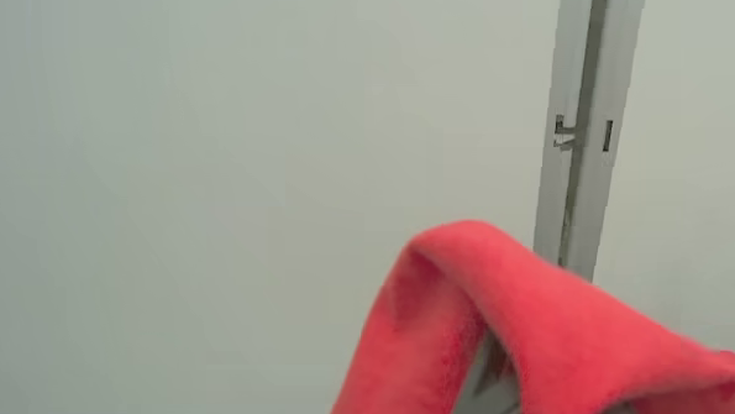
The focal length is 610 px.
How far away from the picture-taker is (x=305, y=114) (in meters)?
0.66

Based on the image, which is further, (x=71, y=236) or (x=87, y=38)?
(x=71, y=236)

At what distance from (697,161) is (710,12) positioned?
157 mm

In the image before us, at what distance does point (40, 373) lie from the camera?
0.81 m

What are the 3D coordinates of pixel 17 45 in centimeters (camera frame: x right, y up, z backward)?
(-31.8, 14.9, -66.5)

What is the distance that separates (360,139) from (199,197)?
7.13 inches

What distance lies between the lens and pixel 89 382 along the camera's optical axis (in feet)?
2.64

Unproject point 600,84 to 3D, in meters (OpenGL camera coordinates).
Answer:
(0.242, 0.131, -0.612)

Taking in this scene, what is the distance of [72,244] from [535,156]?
1.658 feet

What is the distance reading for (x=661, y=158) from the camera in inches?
24.63

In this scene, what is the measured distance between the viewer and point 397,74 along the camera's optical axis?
2.081ft

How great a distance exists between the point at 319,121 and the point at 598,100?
0.957ft

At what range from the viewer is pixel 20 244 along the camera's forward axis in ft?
2.44

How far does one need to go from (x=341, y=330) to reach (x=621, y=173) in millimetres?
376

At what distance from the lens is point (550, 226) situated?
0.67m

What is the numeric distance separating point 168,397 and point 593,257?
543mm

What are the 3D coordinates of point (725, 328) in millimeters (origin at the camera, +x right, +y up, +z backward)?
(451, -153, -688)

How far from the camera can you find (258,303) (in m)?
0.74

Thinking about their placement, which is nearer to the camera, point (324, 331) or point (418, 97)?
point (418, 97)

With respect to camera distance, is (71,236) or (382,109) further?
(71,236)

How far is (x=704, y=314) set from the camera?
26.98 inches
